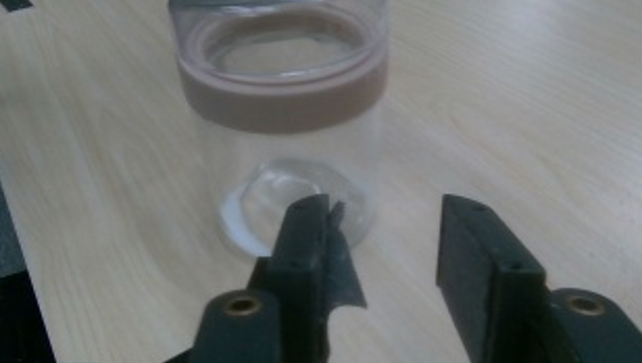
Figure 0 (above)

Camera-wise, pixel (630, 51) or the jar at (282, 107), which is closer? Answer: the jar at (282, 107)
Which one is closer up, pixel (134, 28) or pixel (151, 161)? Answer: pixel (151, 161)
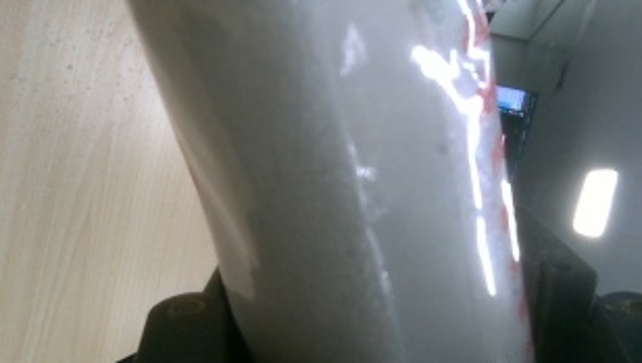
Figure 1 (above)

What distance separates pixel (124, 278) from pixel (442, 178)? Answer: 0.300 meters
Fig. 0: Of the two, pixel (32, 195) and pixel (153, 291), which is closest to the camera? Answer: pixel (153, 291)
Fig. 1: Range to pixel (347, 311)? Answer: 0.062 meters
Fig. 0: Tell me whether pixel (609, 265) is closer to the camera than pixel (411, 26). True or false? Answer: true
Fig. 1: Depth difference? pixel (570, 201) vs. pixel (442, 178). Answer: 2.132 meters
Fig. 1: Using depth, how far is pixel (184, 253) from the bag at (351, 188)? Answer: 0.355 meters
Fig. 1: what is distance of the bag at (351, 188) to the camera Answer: 0.058 meters
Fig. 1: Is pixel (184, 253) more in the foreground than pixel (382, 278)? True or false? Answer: false
